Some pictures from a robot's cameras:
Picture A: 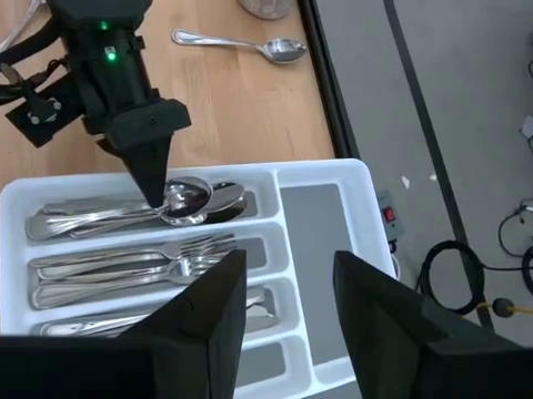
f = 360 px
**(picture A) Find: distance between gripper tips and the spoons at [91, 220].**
305 mm.

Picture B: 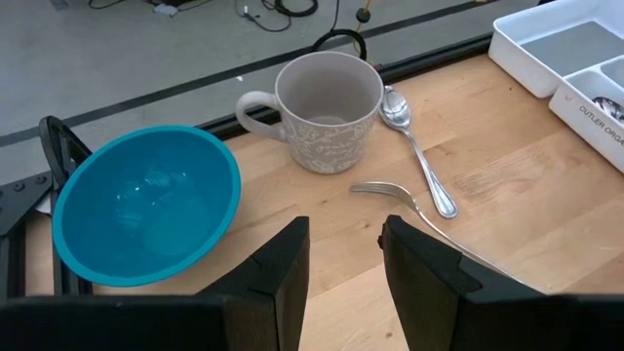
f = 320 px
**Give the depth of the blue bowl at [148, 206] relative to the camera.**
316 mm.

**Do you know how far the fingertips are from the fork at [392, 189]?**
243 mm.

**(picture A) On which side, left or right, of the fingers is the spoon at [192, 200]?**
Left.

